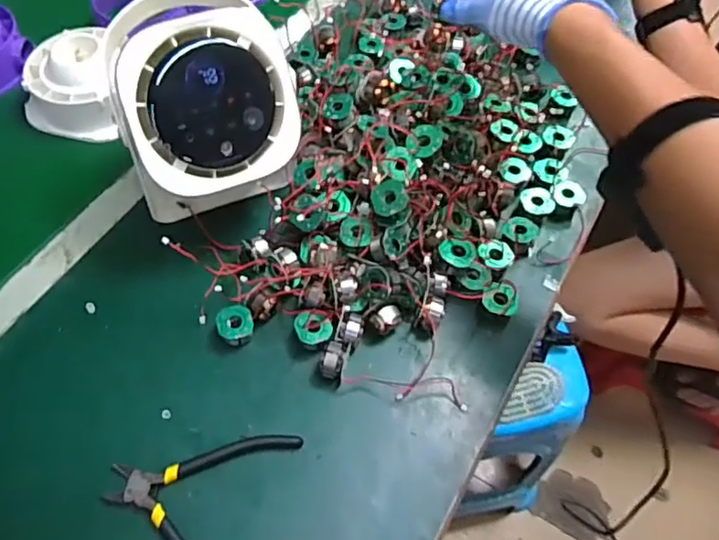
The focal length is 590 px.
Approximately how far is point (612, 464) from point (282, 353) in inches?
39.00

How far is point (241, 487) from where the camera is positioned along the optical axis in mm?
445

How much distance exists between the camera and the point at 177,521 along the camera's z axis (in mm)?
425

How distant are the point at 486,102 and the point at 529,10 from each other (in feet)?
0.626

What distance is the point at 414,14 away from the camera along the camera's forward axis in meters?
0.745

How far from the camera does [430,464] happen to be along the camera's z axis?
0.466 m

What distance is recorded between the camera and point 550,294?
57.3 centimetres

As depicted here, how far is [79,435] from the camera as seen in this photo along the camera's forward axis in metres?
0.455

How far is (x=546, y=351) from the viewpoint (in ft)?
2.861

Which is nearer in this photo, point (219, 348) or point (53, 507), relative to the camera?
point (53, 507)

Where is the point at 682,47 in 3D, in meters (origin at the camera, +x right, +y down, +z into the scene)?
(0.362, -0.254, 0.707)

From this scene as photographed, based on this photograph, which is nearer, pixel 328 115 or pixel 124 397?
pixel 124 397

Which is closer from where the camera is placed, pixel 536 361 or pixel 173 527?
pixel 173 527

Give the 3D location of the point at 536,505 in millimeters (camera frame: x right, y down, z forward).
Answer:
(337, 456, 1223)

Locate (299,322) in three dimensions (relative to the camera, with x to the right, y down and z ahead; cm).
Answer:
(-5.3, 4.5, 50.6)

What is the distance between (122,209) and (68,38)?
0.208 metres

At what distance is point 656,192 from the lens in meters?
0.380

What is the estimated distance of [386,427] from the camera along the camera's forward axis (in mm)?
481

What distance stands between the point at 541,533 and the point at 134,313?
0.952 metres

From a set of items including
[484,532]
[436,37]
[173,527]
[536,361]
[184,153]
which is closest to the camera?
[173,527]

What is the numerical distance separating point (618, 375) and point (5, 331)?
114.4cm

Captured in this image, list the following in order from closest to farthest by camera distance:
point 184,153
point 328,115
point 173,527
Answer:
point 173,527 → point 184,153 → point 328,115

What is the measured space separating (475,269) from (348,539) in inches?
9.77
